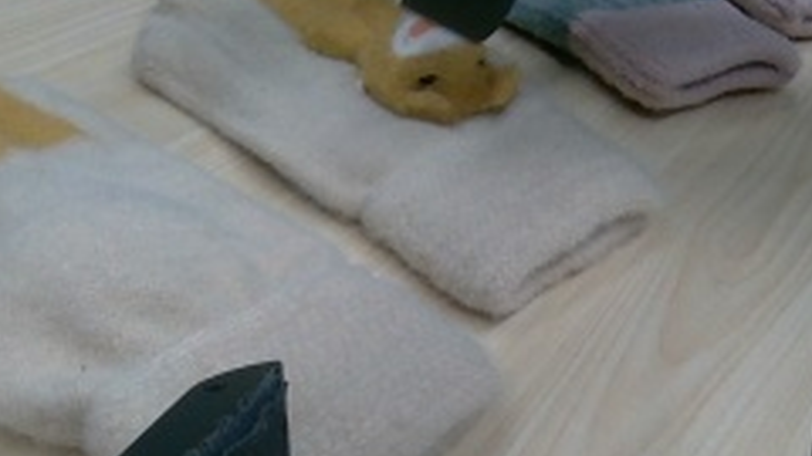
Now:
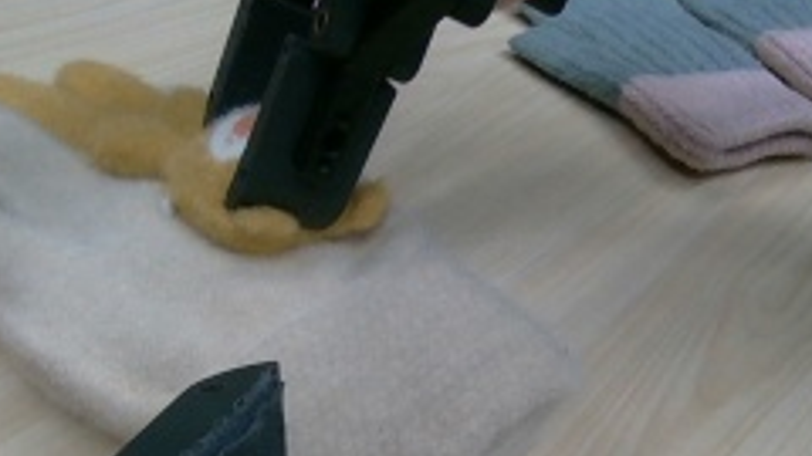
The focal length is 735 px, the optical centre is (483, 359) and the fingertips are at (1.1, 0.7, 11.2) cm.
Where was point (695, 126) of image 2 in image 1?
[649, 62]
